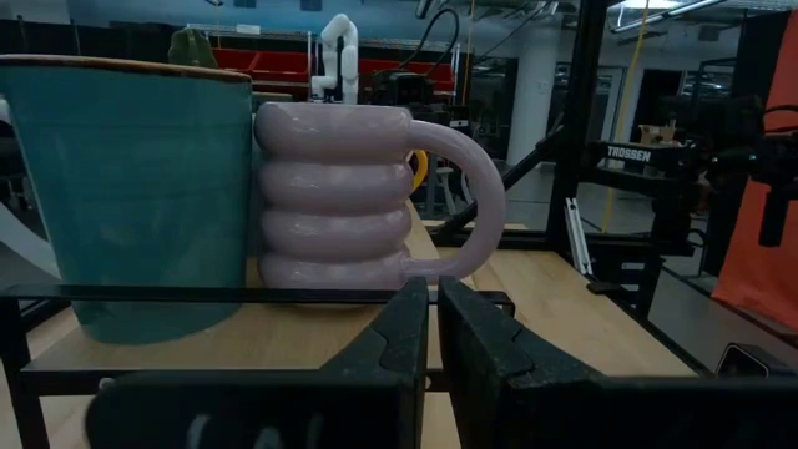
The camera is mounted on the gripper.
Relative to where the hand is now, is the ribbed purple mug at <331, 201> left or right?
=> Left
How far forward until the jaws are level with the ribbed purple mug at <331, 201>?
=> About 8.7 centimetres
